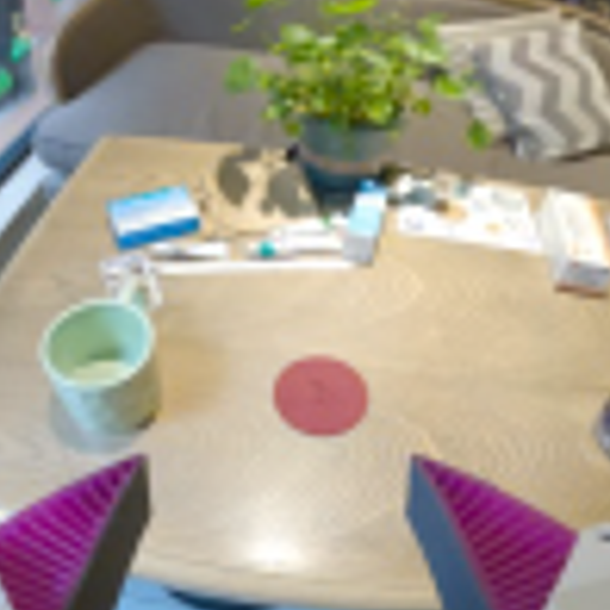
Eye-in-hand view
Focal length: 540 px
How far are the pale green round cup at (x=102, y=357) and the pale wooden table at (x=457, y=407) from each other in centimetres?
approximately 35.2 cm

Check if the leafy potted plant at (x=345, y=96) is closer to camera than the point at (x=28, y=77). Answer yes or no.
yes

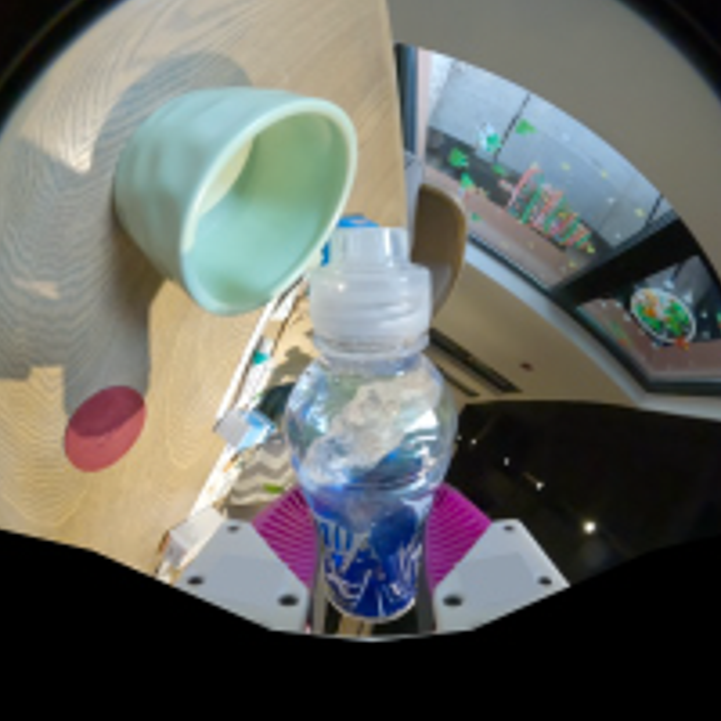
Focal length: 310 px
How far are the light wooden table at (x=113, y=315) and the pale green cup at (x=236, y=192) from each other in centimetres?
approximately 10.5 cm

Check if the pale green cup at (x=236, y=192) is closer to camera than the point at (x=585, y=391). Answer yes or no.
yes

